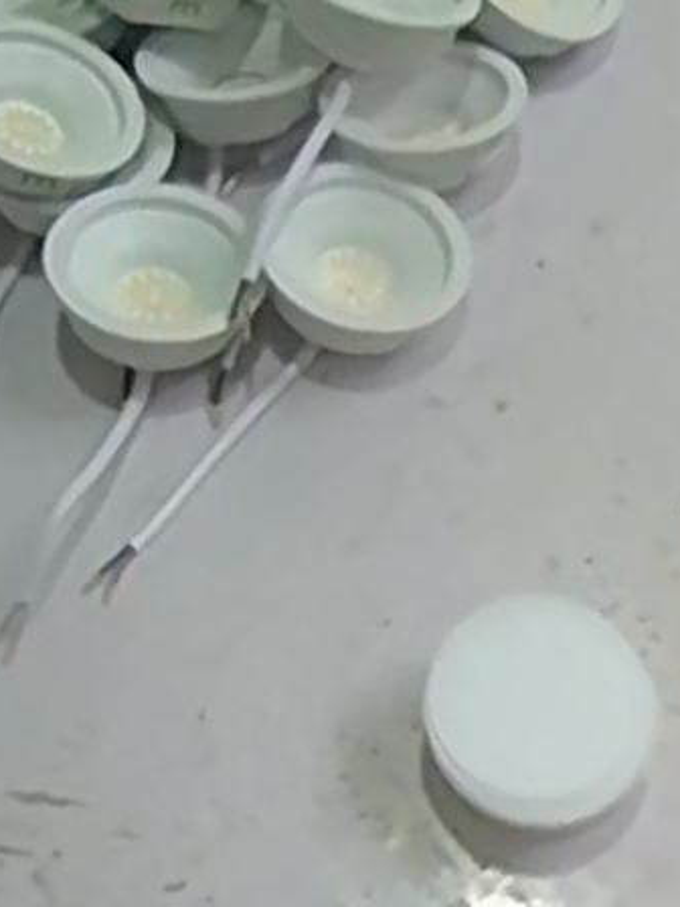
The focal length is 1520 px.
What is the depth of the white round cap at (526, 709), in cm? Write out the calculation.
Endpoints: (422, 709), (659, 709)
Actual size ≈ 6.8 cm
Size in pixels = 659 - 422 = 237 px
Distance = focal length * actual size / size in pixels = 1520 * 6.8 / 237 = 43.6 cm
